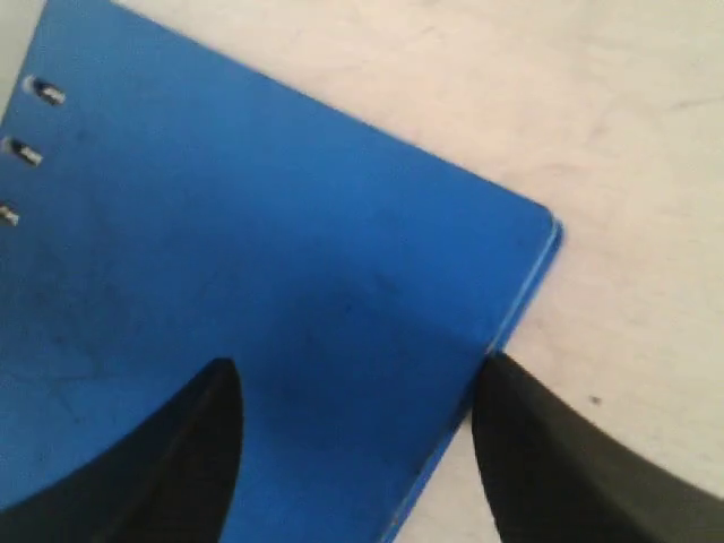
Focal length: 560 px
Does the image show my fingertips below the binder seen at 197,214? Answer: yes
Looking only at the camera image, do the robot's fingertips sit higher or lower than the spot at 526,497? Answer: higher
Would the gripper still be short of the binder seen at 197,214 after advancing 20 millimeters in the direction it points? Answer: yes
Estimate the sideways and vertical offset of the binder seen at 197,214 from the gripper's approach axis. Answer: left by 4 centimeters, up by 3 centimeters
